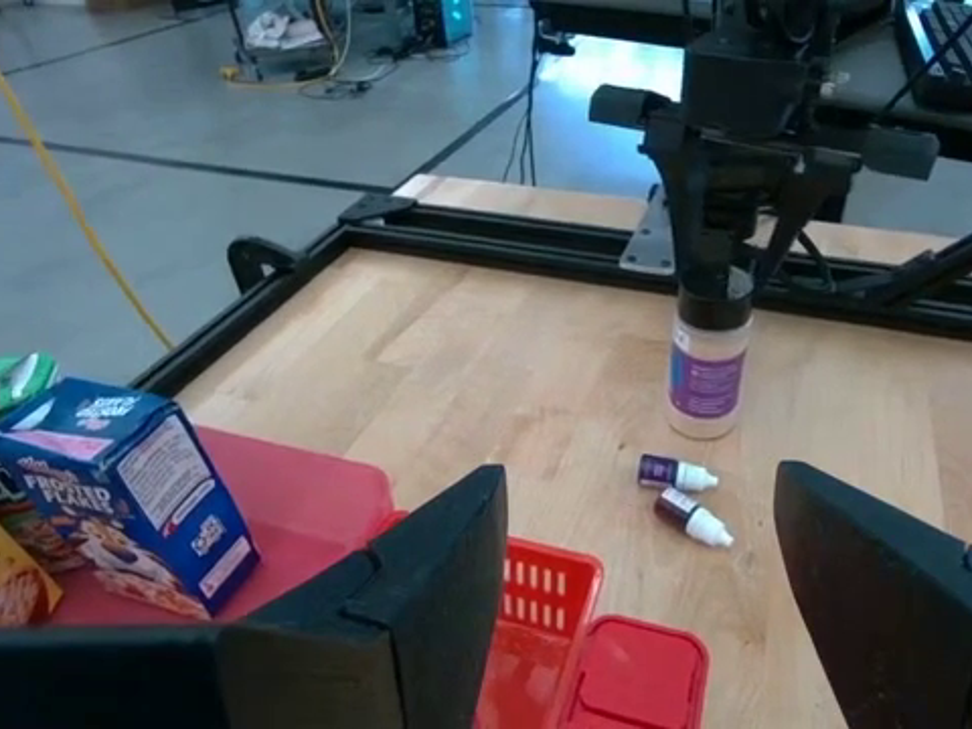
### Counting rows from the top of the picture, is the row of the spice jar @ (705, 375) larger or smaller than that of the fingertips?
The row number is smaller for the spice jar @ (705, 375).

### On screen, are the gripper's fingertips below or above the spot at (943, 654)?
In the photo, the gripper's fingertips are above the spot at (943, 654).

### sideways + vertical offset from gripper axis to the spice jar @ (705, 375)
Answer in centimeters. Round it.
The gripper should go 7 cm to the right and 9 cm down.

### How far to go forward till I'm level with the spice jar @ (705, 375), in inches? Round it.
11 in more.

